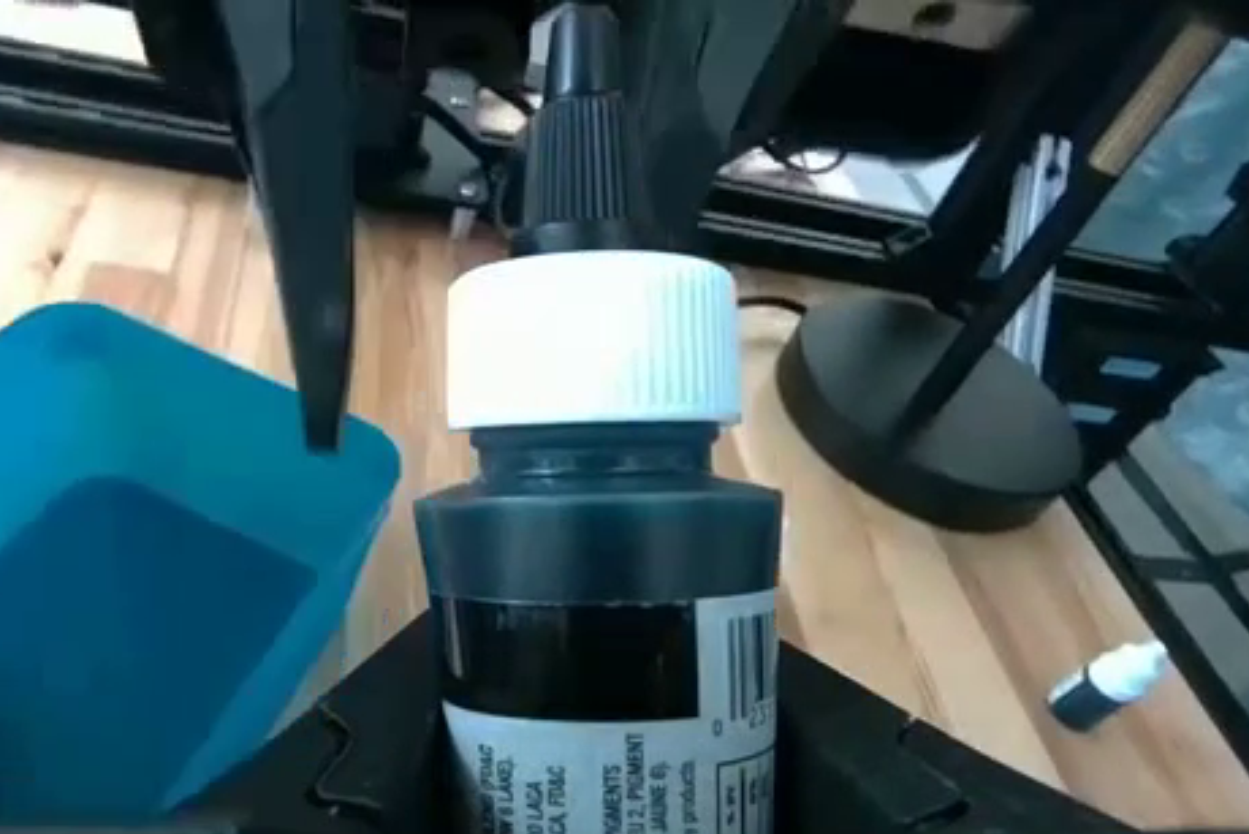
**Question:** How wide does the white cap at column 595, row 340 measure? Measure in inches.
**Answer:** Maybe 0.5 in.

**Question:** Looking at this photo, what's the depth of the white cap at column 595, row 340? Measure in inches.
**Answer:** 2.8 in from the camera.

